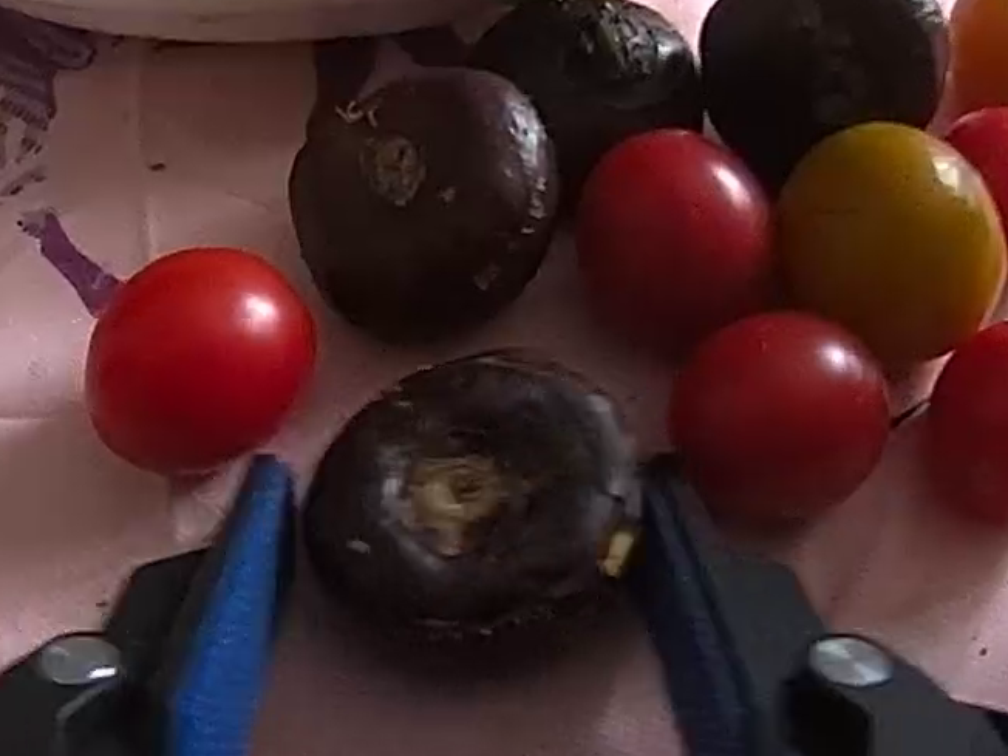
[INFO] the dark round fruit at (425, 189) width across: 39 millimeters
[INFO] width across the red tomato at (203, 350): 30 millimeters
